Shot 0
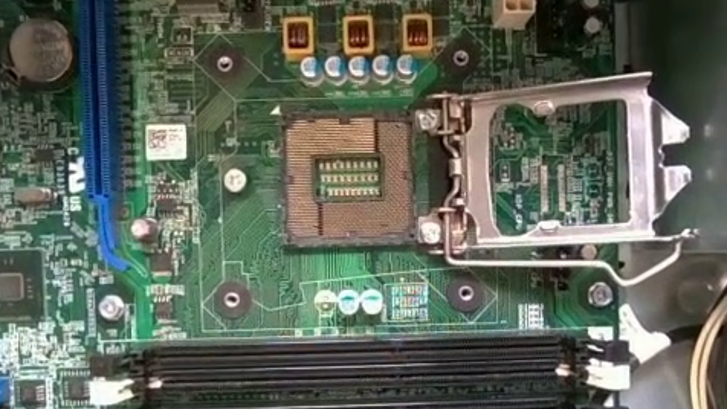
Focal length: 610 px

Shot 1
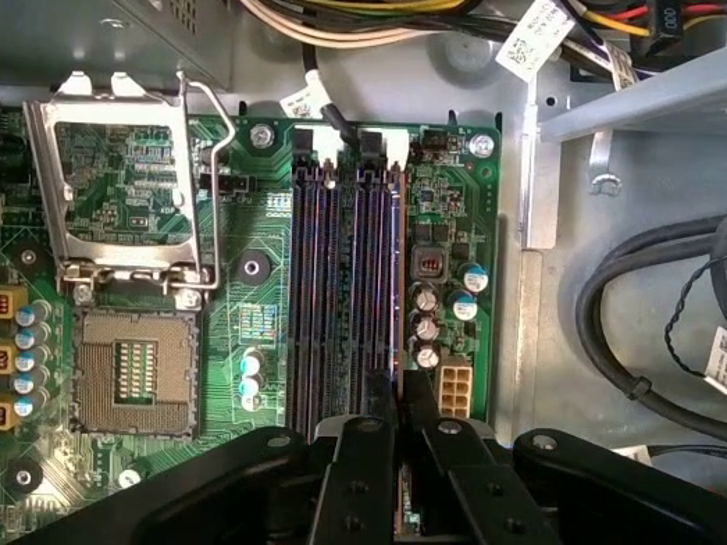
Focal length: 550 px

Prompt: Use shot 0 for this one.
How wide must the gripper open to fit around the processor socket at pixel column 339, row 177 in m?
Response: Somewhere near 0.040 meters.

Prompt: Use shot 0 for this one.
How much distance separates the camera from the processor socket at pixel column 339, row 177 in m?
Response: Roughly 0.193 meters.

